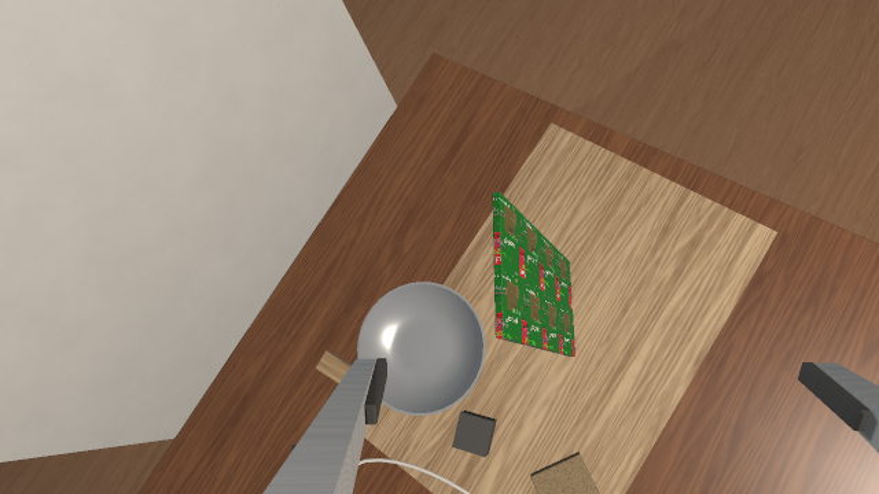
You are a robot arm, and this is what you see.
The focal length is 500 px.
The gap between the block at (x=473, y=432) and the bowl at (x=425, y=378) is 0.9 cm.
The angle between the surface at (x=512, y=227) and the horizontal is 75°.
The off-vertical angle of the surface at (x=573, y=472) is 90°.
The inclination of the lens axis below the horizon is 71°.
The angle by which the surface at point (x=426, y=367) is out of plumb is 90°.
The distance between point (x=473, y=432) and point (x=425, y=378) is 9.5 cm.
